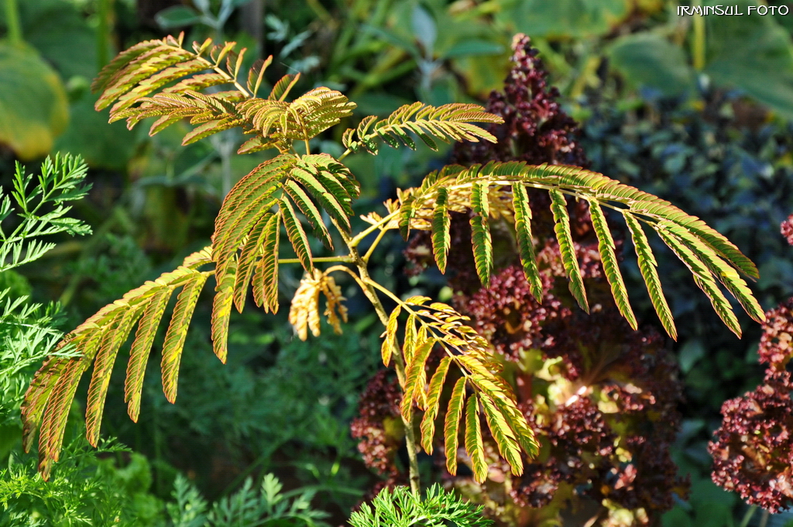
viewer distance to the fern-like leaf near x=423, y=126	50.9cm
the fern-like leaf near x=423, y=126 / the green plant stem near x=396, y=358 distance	11.3cm
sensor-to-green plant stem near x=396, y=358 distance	52.5cm
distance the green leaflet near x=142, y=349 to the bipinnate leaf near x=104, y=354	2.3cm
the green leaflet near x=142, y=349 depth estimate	47.7cm
